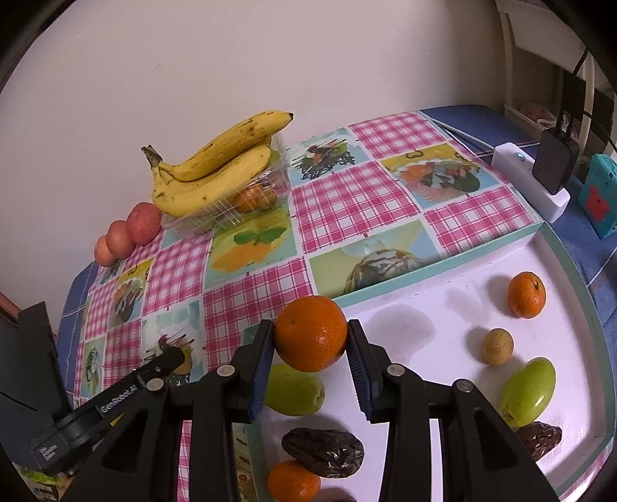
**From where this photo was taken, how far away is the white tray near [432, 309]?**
0.166 m

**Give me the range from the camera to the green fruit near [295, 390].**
0.138 m

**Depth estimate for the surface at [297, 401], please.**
0.135 m

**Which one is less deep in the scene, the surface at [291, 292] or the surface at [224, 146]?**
the surface at [291, 292]

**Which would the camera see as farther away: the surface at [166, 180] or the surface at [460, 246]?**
the surface at [166, 180]

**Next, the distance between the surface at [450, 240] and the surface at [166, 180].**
0.351 m

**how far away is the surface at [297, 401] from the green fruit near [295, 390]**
0.008 m

